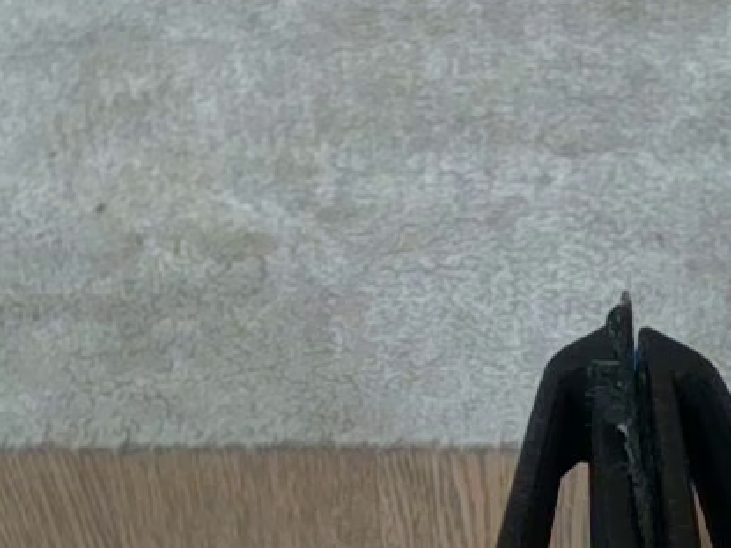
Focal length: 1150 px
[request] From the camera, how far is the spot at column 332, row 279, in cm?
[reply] Maybe 49.2 centimeters.
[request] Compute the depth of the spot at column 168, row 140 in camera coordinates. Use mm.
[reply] About 486 millimeters.
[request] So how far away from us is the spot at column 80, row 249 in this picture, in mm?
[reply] 507 millimeters.
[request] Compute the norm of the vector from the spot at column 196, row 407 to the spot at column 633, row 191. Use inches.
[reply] About 8.4 inches apart.
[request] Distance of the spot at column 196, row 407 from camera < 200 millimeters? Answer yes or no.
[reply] no
